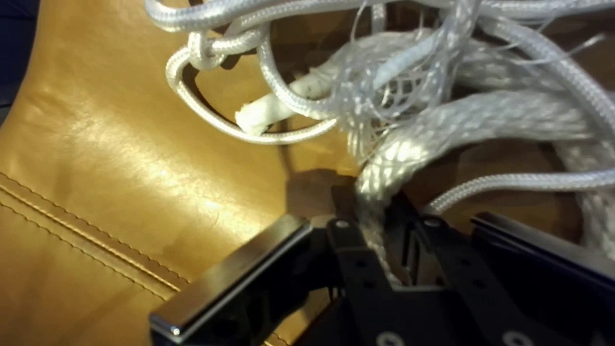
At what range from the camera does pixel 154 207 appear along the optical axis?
0.188 m

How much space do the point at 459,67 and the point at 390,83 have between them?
27 millimetres

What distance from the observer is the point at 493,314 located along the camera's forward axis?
0.250 feet

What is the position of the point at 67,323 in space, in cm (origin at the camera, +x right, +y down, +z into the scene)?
(-12.1, 7.7, 17.9)

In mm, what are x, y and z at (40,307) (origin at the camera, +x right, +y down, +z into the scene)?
(-135, 68, 178)

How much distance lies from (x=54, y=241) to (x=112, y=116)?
2.84 inches

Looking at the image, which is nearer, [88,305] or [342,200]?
[342,200]

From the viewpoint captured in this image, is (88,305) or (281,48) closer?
(281,48)

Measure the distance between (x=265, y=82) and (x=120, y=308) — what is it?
137 millimetres

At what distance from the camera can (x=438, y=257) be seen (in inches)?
3.90

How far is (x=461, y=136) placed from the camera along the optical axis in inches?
5.24

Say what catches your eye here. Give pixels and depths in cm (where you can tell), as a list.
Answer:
- thick white braided rope [461, 119]
- tan leather chair seat [144, 144]: 18.7 cm
- white stub [266, 113]: 16.0 cm

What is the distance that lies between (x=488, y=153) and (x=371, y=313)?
0.112 meters

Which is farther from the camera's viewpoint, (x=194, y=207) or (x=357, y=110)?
(x=194, y=207)

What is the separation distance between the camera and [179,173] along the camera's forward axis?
7.28 inches

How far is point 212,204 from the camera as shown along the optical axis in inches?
7.23

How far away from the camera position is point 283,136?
16.5 centimetres

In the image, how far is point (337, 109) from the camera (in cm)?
14.3
